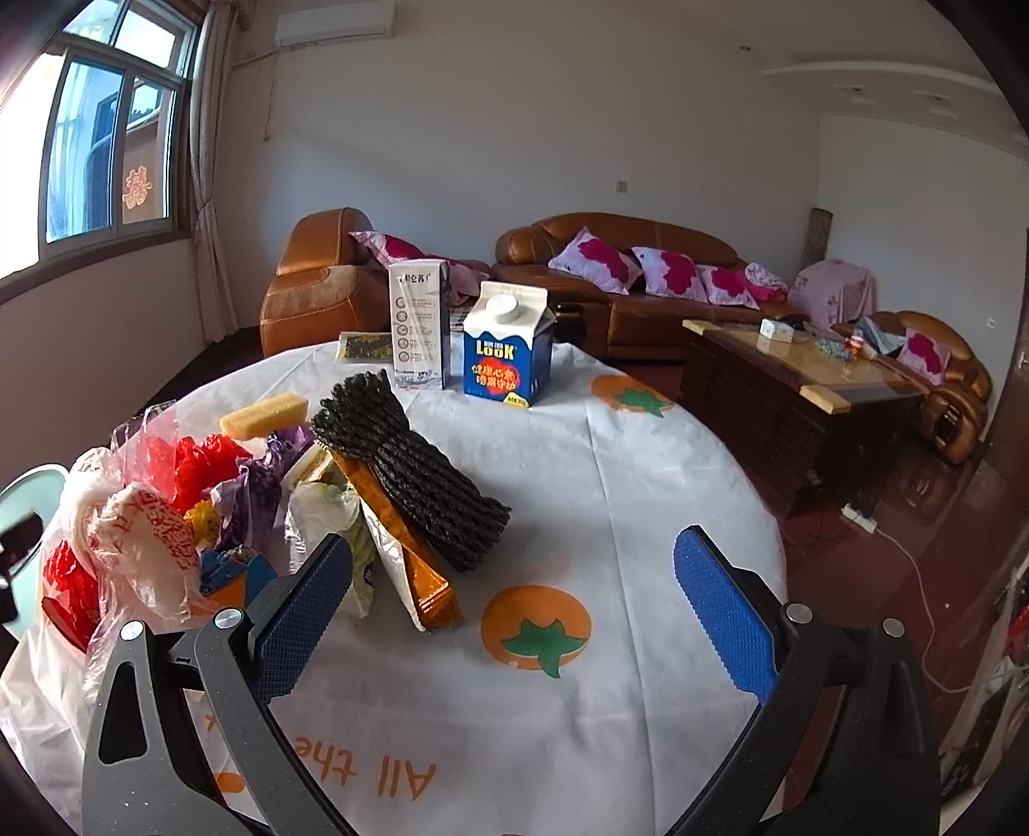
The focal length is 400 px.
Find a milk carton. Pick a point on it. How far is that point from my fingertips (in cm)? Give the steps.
Where the fingertips would meet: pixel (512, 531), depth ≈ 12.9 cm
Milk carton: pixel (509, 329), depth ≈ 36.0 cm
Ahead = object depth - fingertip depth = 36.0 - 12.9 = 23.1 cm
Right of the fingertips ≈ -0.1 cm
Down from the fingertips ≈ -12.2 cm
Distance = √(ahead² + right² + down²) = √(23.1² + (-0.1)² + (-12.2)²) = 26.1 cm
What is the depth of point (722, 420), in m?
1.411
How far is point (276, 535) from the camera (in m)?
0.212
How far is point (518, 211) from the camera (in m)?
2.517
